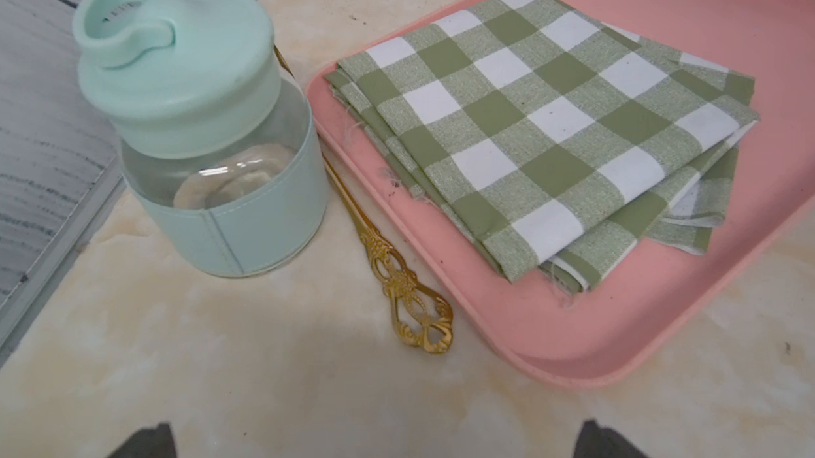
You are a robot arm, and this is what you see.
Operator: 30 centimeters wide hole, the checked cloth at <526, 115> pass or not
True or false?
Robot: true
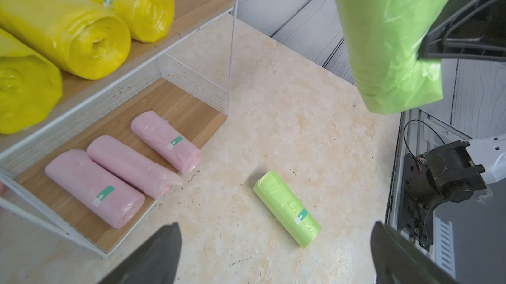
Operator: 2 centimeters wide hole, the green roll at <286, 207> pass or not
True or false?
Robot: false
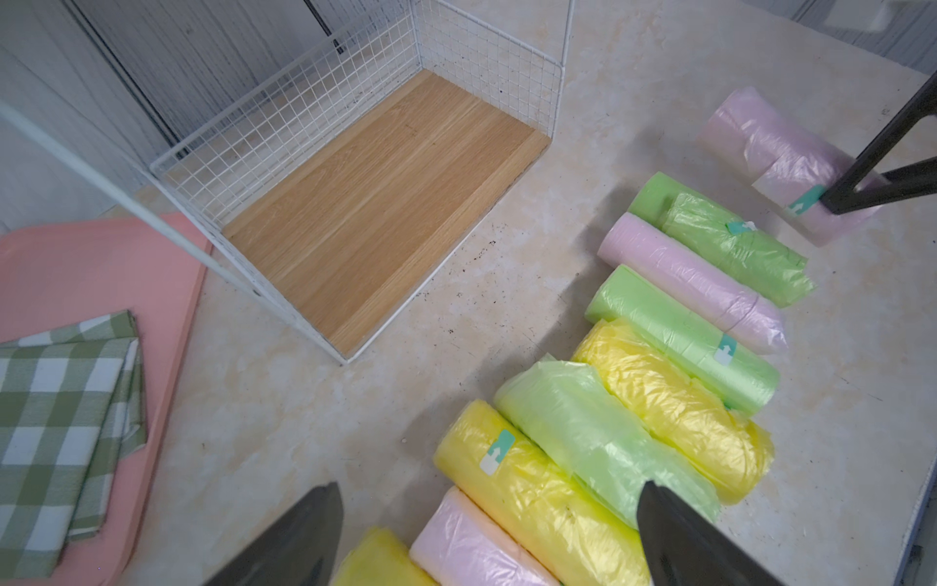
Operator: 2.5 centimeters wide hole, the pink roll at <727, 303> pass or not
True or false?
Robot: false
